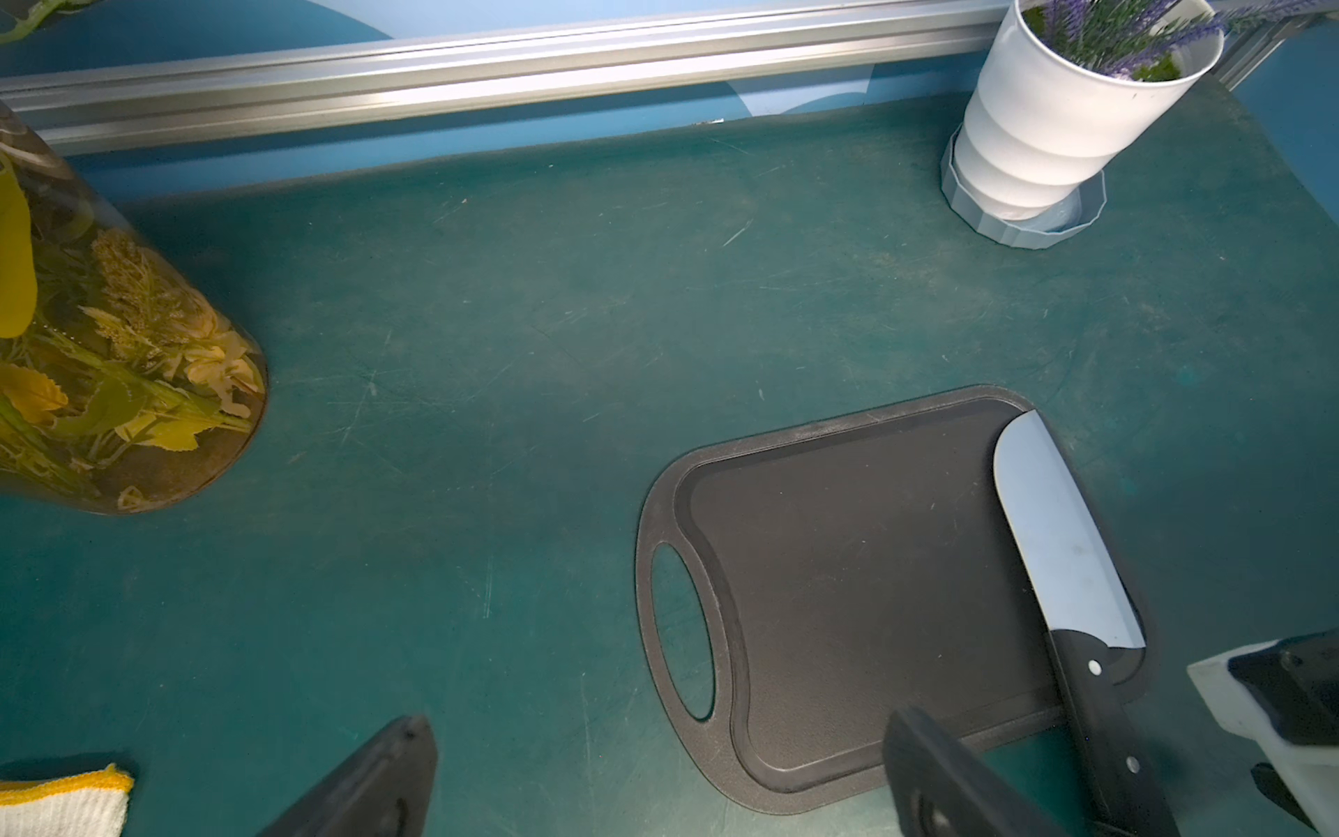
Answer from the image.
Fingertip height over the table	19 centimetres.
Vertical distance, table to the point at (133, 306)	8 centimetres.
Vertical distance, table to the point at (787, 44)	6 centimetres.
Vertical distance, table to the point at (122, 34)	8 centimetres.
